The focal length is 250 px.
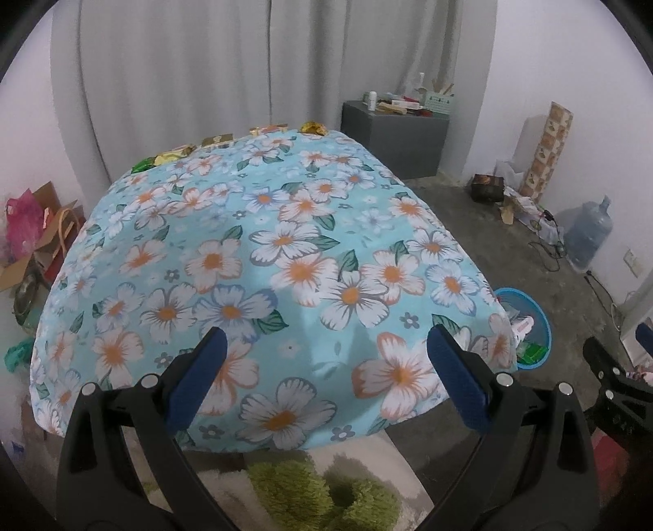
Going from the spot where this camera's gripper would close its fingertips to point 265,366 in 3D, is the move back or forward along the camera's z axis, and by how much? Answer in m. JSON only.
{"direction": "forward", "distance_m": 0.038}

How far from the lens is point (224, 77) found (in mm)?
826

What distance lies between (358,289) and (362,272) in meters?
0.022

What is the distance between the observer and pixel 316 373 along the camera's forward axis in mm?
167

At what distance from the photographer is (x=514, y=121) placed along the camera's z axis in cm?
114.2

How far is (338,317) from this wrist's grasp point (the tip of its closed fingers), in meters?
0.074

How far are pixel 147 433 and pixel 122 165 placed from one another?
1.429m

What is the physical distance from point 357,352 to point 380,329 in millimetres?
30

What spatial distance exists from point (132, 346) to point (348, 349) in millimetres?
193

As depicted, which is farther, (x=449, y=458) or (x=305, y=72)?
(x=305, y=72)

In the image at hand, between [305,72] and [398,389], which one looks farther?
[305,72]

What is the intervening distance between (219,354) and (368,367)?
11.5 cm

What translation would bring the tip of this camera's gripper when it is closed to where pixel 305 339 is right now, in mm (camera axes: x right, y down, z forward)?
(-16, 24, 57)

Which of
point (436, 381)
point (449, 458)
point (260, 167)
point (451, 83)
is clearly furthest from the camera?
point (451, 83)

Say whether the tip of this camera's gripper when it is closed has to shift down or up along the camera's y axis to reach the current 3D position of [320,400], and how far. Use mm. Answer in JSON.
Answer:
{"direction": "down", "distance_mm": 61}

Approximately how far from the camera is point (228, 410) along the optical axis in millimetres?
141

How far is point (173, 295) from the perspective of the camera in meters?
0.210

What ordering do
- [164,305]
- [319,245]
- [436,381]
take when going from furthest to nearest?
[319,245]
[164,305]
[436,381]

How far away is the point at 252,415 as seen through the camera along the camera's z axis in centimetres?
14.2

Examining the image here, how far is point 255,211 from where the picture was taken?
0.305m

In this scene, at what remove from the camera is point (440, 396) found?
0.172 m

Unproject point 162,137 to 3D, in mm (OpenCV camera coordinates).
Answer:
(-792, -602, 911)

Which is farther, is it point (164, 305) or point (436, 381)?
point (164, 305)

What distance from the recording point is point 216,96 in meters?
0.882

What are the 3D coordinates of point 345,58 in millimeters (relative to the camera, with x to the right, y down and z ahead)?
(93, -1060, 990)

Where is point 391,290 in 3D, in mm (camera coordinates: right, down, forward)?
(59, 25, 226)

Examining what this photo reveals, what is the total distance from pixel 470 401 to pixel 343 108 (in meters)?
1.447
